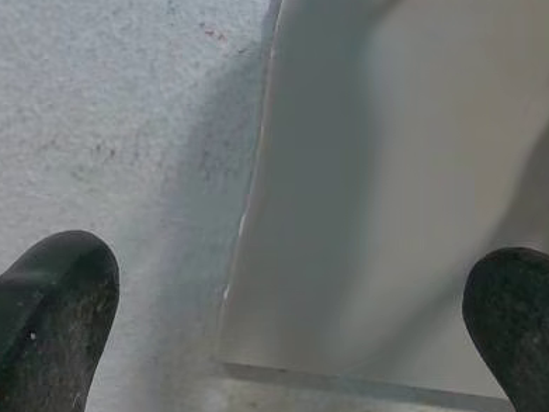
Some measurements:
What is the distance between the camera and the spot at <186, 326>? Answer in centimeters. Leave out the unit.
19.6
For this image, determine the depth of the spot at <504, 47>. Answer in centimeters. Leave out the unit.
16.9
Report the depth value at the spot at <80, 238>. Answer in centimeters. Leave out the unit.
9.4
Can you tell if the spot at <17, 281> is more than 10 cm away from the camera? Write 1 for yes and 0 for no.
0
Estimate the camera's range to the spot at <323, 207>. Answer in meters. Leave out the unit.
0.183
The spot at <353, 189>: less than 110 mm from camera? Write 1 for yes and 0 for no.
0
